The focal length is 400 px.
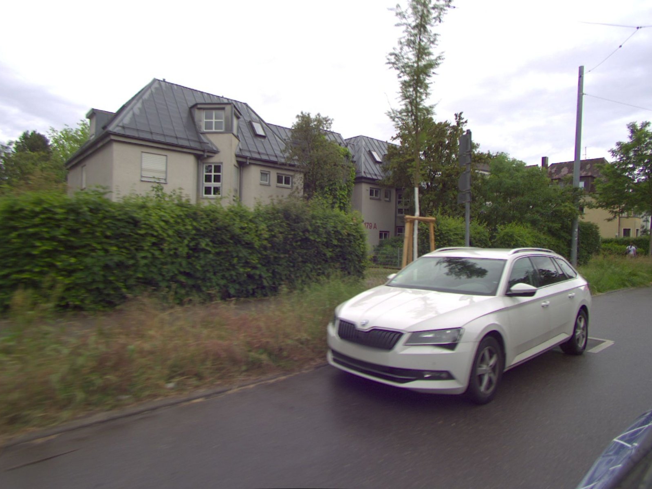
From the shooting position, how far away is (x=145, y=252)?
7.45m

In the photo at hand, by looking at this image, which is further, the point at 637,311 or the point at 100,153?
the point at 100,153

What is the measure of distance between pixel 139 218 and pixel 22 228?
6.11 ft

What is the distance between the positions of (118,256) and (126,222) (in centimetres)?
65

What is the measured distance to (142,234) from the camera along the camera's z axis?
7.60 m

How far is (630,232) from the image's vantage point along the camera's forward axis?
54.9 metres

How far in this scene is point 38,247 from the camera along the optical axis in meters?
6.47

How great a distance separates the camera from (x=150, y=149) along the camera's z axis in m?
17.9

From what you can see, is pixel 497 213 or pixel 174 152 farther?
pixel 497 213

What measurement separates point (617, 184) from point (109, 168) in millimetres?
26580

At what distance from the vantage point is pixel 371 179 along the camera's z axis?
92.1ft

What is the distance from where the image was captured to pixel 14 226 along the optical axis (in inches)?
253

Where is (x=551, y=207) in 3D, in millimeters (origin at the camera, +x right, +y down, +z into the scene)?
(11847, -1879, 22050)

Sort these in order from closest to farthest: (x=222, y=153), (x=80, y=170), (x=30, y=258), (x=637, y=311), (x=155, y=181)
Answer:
(x=30, y=258)
(x=637, y=311)
(x=155, y=181)
(x=222, y=153)
(x=80, y=170)

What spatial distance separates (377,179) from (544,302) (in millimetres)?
23420

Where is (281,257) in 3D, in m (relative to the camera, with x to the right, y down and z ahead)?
(-1.11, 0.31, 9.94)

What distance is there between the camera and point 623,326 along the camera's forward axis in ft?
26.1

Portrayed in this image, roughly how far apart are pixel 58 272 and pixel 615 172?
2751cm

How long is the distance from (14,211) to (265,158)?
16096 millimetres

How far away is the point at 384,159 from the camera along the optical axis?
27335 millimetres

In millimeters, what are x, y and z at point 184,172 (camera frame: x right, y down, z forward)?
(-6833, -3316, 19048)

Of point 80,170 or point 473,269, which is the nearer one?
point 473,269

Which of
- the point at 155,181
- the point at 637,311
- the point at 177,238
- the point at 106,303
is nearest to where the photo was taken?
the point at 106,303
